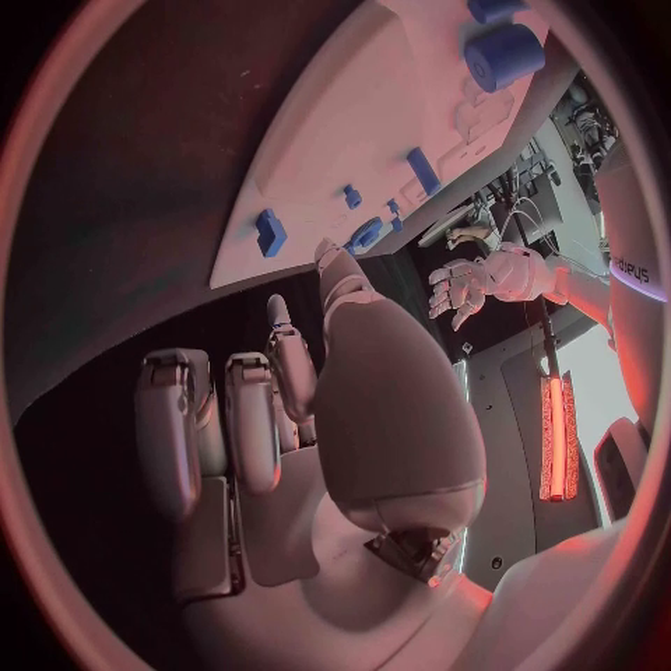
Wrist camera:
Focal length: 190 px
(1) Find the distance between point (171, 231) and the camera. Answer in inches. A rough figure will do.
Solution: 4 in
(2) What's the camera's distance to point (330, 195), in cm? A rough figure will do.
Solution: 14 cm
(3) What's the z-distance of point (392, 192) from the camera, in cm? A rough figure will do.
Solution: 22 cm
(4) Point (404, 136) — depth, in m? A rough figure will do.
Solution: 0.11 m
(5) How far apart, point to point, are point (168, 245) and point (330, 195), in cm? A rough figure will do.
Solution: 13 cm
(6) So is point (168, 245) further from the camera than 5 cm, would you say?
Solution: Yes
